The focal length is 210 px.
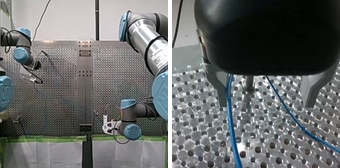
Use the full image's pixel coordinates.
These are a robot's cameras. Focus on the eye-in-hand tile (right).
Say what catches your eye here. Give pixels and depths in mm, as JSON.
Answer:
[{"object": "upright post", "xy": [250, 92], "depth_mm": 322}]

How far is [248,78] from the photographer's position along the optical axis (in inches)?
12.12

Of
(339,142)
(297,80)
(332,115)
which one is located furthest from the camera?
(297,80)

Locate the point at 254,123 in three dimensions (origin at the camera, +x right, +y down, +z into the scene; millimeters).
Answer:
(-1, 54, 289)

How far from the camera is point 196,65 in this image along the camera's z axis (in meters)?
0.35

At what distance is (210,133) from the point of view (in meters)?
0.27

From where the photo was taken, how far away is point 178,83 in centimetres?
31.9

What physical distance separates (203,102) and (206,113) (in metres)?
0.02

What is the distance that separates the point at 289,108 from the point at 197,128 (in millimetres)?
133

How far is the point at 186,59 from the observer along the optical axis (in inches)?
13.87

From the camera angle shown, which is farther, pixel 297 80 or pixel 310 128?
pixel 297 80

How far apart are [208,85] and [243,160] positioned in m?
0.13

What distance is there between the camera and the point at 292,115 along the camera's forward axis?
30.2cm

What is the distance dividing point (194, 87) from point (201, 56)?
0.07m

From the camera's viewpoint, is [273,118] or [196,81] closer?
[273,118]

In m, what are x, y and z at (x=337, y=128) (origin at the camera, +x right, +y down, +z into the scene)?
(0.113, 0.062, 0.297)

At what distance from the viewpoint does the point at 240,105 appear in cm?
30.5

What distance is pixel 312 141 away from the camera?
0.920ft
